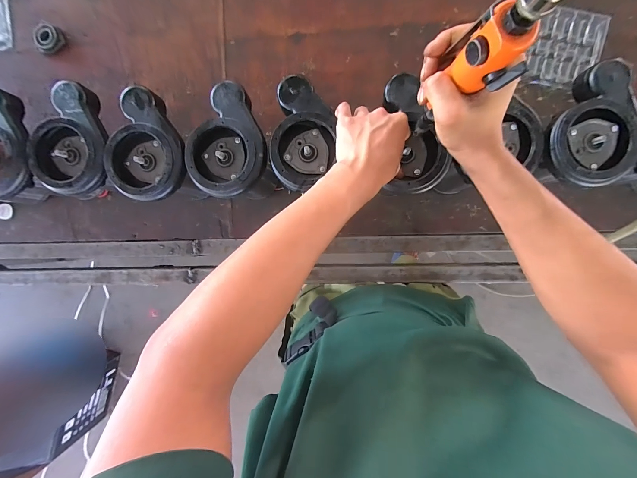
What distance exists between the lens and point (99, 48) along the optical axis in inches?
24.71

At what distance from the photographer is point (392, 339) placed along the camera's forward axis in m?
0.326

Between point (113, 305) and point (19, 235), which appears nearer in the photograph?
point (19, 235)

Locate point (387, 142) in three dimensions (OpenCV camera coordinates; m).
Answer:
(0.078, -0.109, 0.318)

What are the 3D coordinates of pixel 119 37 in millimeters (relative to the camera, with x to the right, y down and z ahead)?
(-443, -449, 625)

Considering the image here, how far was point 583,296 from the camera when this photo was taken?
26.4 cm

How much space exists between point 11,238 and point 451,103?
930mm

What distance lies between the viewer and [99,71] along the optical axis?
2.027ft

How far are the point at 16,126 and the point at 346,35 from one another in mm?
618

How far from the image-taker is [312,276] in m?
0.600

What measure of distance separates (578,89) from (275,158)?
449 mm

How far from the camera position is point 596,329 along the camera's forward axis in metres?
0.262

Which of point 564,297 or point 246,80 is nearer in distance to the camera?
point 564,297

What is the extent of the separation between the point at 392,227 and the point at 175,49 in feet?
1.999

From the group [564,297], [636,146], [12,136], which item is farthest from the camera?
[12,136]

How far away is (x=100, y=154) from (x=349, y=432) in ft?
1.714

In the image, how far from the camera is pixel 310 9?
588 mm

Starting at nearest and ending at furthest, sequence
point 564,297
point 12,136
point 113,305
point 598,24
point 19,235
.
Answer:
point 564,297, point 12,136, point 598,24, point 19,235, point 113,305

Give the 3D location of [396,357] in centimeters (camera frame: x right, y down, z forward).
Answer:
(8.2, 12.4, 29.4)

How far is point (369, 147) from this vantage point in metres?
0.317

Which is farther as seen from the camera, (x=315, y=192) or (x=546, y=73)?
(x=546, y=73)

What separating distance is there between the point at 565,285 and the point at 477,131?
6.80 inches

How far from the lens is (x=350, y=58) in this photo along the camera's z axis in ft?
1.937
